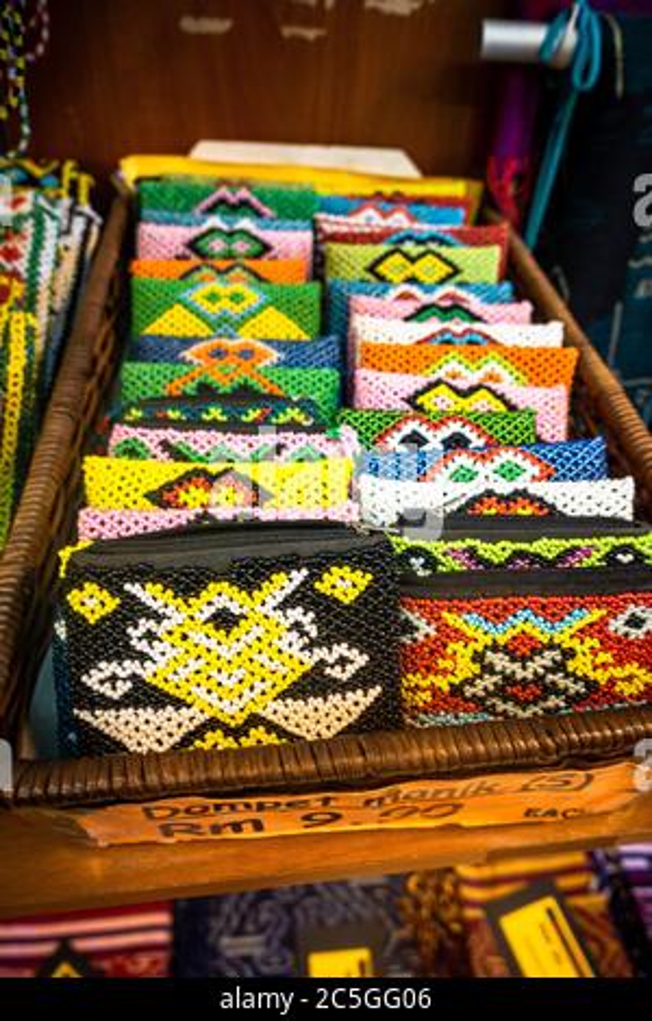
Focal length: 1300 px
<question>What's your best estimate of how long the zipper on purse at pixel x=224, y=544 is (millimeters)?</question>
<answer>around 105 millimeters</answer>
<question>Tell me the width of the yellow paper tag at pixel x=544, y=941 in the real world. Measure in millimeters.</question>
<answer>around 31 millimeters</answer>
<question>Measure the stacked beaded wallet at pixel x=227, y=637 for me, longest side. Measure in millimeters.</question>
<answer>around 115 millimeters</answer>
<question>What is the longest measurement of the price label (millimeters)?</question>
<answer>around 190 millimeters</answer>
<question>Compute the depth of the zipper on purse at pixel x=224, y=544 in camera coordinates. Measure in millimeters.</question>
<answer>around 442 millimeters</answer>
